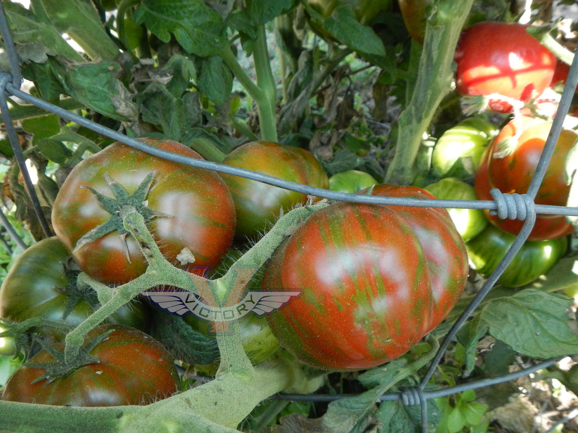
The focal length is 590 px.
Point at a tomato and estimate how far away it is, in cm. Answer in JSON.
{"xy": [168, 199], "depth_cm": 24.9}
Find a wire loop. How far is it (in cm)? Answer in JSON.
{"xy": [512, 205], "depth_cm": 22.6}
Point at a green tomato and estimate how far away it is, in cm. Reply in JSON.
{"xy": [522, 261], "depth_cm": 36.3}
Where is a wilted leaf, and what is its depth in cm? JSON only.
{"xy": [529, 323], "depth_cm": 29.5}
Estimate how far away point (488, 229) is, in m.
0.374
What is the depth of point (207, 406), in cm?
22.0
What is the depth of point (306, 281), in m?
0.232
